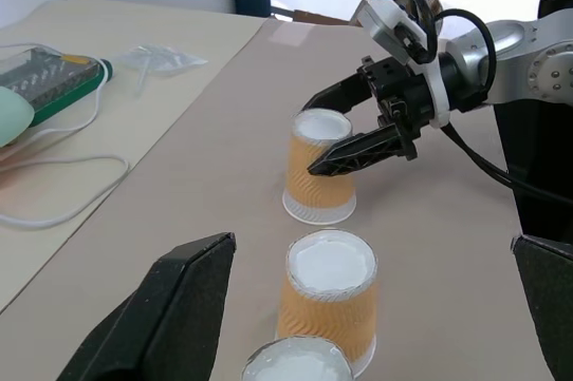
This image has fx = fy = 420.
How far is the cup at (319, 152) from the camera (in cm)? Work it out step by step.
Actual size ≈ 10.0 cm
Edges: (319, 109), (319, 224)
Apparent size = 224 - 109 = 115 px
Distance = focal length × actual size / apparent size = 420 × 10.0 / 115 = 36.5 cm
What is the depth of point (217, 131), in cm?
47.5
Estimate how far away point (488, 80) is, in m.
0.33
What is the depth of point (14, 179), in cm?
39.1
